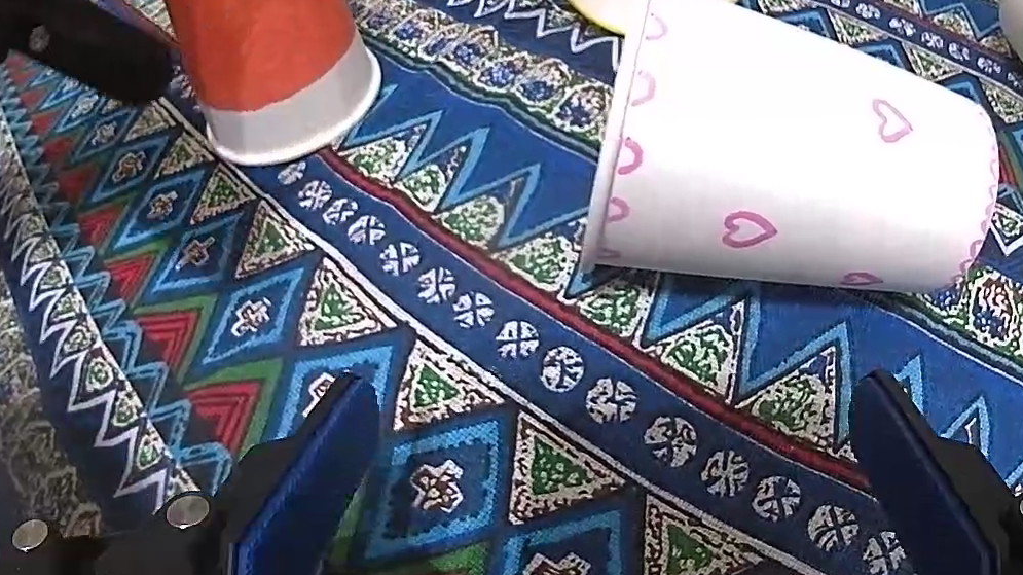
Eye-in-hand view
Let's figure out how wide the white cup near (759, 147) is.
5.5 centimetres
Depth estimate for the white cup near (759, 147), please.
12.1 centimetres
